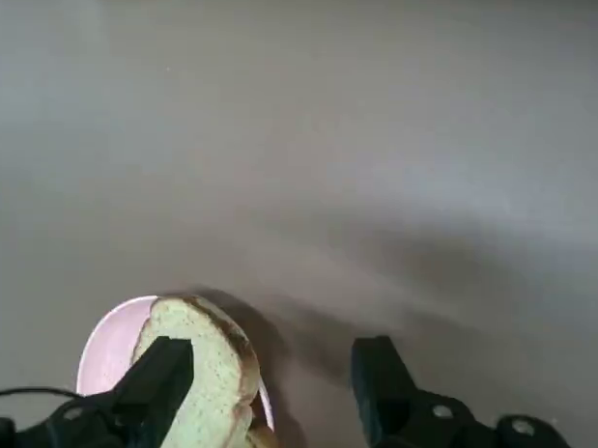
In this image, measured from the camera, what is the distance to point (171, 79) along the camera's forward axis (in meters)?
0.333

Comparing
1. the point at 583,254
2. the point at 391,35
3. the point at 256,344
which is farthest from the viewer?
the point at 256,344

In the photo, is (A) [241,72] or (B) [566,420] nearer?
(B) [566,420]

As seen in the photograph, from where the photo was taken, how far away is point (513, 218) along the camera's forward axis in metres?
0.233

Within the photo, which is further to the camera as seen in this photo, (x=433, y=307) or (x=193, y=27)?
(x=193, y=27)

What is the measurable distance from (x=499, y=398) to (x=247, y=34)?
0.324 metres

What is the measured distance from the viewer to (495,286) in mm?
236

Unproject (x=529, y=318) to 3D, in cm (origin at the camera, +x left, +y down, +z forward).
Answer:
(-14.3, 5.8, 22.9)

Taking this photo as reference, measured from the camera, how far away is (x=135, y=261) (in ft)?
1.138

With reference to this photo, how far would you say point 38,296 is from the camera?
1.307 feet

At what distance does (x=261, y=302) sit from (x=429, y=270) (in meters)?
0.131

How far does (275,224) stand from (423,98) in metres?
0.140

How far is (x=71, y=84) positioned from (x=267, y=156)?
9.46 inches

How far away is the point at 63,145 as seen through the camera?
0.384 meters

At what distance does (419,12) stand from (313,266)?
19.4 centimetres

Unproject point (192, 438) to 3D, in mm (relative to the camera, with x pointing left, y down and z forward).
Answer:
(77, 156, 267)

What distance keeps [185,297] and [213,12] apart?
0.239m

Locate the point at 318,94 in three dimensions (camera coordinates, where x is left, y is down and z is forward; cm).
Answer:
(-1.5, -9.8, 28.2)

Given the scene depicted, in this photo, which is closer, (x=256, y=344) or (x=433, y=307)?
(x=433, y=307)

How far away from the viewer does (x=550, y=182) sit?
0.741 feet

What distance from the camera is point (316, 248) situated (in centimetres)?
28.2

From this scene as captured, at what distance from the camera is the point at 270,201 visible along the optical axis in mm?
296

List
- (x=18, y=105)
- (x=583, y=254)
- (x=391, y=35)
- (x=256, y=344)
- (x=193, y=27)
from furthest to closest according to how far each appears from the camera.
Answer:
(x=18, y=105), (x=193, y=27), (x=256, y=344), (x=391, y=35), (x=583, y=254)
